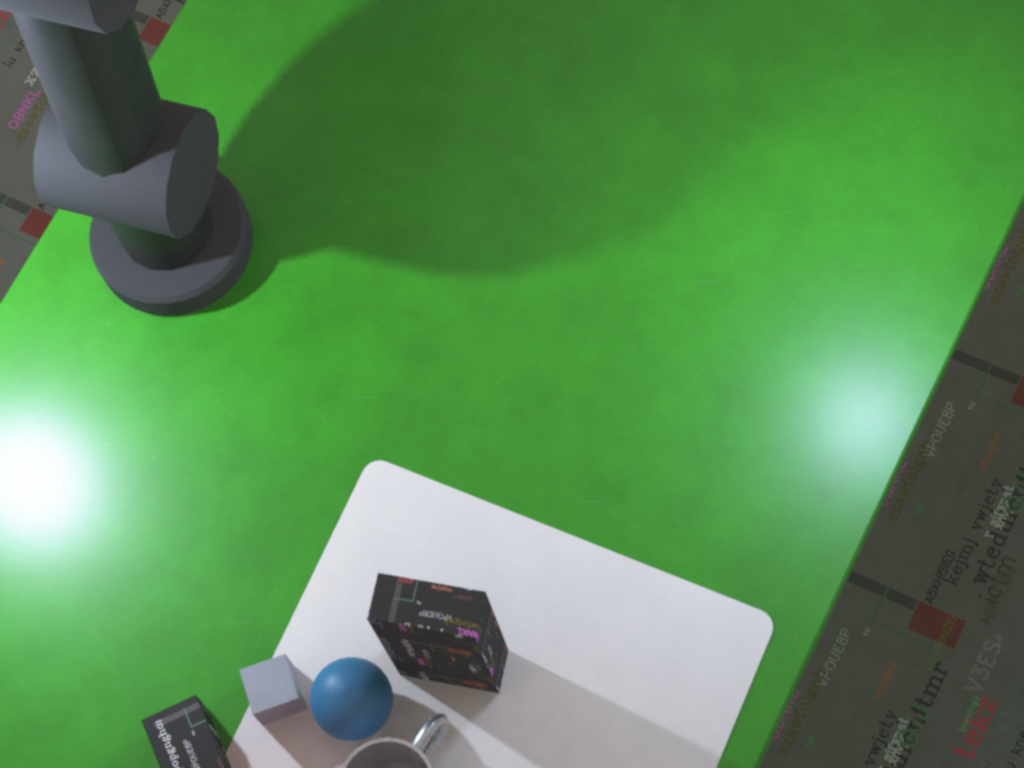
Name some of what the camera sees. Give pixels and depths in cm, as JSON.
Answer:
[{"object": "block", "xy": [273, 689], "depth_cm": 181.0}, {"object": "ball", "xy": [351, 699], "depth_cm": 177.3}]

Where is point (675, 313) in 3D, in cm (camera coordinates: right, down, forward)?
(14.0, -6.0, 193.7)

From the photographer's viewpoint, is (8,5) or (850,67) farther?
(850,67)

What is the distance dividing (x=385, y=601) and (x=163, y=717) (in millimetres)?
245

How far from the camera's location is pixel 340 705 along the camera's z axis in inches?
69.84

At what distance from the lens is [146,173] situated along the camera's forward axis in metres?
1.794

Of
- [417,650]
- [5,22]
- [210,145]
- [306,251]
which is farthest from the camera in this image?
[5,22]

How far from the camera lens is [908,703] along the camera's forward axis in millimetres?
2652

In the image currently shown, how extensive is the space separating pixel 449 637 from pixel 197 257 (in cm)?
46.6

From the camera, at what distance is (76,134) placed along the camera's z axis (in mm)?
1759

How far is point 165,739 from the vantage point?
180.4 centimetres

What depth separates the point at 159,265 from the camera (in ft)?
6.405

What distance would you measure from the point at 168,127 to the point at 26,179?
4.208 ft

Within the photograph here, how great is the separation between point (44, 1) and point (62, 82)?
122mm

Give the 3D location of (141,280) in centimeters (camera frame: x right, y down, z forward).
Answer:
(-32.1, -9.0, 196.0)

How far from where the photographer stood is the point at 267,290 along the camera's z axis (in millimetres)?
1983

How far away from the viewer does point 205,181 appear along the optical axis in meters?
1.873

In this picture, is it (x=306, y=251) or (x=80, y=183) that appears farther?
(x=306, y=251)
